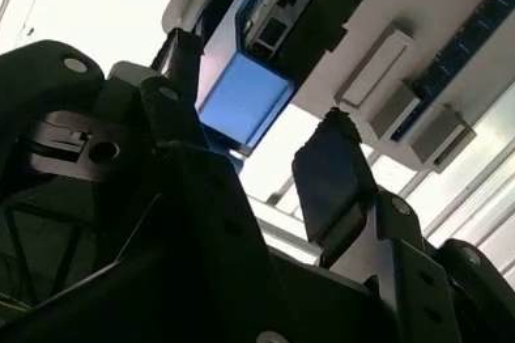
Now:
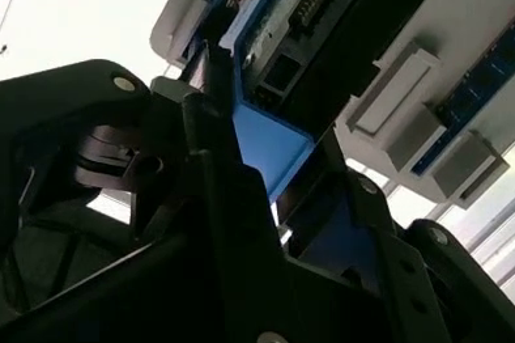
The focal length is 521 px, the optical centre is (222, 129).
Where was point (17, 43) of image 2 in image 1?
[44, 26]
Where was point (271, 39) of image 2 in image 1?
[264, 7]
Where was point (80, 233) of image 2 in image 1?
[82, 225]
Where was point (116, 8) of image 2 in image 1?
out of view
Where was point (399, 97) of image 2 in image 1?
[379, 73]
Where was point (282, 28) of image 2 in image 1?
out of view
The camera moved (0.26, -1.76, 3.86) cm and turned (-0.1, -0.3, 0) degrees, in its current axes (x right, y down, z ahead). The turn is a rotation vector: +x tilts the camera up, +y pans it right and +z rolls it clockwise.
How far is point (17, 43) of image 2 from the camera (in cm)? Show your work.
Same point in image 1: (44, 26)
Lens distortion: small
Corrected for the turn = (44, 26) rotated by (0.1, 0.3, 0) degrees = (47, 25)
Shift in x = 47 − 17 = 30 px
Pixels from centre = 47 − 222 = -175 px
Depth = (focal length × move right − pixels from centre × move ahead) ÷ shift = (521 × 0.26 − (-175) × 3.86) ÷ 30 = (135.46 − (-675.5)) ÷ 30 = 810.96 ÷ 30 = 27.0 cm
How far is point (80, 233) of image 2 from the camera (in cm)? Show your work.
Same point in image 1: (82, 225)
Lens distortion: small
Corrected for the turn = (82, 225) rotated by (0.1, 0.3, 0) degrees = (85, 224)
Shift in y = 224 − 233 = -9 px, too small to triangulate
Estimated depth ≈ 134.2 cm
